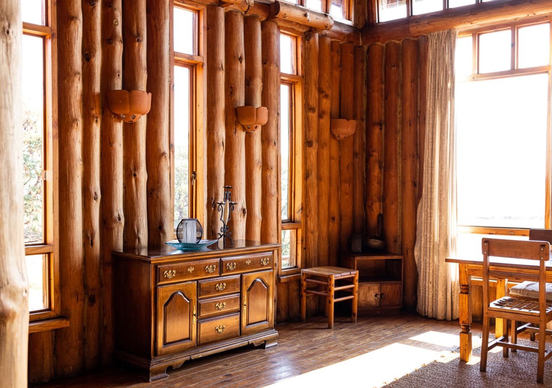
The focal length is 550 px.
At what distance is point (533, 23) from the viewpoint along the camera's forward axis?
588 cm

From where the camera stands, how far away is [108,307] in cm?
457

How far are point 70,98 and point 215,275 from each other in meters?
1.85

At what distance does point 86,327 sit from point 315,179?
121 inches

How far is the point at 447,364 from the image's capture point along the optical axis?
4.57 metres

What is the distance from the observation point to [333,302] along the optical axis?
19.0ft

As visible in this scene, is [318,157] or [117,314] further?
[318,157]

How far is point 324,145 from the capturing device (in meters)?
6.52

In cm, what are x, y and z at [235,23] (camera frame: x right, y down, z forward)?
(-41, -173, 552)

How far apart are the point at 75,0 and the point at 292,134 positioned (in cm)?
285

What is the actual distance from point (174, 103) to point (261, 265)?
1.75 metres

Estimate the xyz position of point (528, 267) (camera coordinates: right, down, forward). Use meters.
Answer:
(1.92, 0.56, 4.14)

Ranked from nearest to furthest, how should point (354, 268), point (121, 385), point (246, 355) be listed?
point (121, 385) < point (246, 355) < point (354, 268)

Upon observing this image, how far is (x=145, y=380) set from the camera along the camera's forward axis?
4.20 meters

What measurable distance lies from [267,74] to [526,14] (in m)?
2.83

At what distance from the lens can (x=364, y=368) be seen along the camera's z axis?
177 inches

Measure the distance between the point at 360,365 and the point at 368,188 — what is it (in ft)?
9.11

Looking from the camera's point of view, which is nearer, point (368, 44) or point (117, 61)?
point (117, 61)

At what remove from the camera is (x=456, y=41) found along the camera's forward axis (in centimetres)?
620

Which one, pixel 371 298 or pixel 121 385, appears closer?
pixel 121 385

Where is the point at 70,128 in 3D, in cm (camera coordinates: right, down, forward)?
(-163, -52, 432)

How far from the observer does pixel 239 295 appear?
484 cm

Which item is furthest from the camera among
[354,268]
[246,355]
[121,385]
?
[354,268]
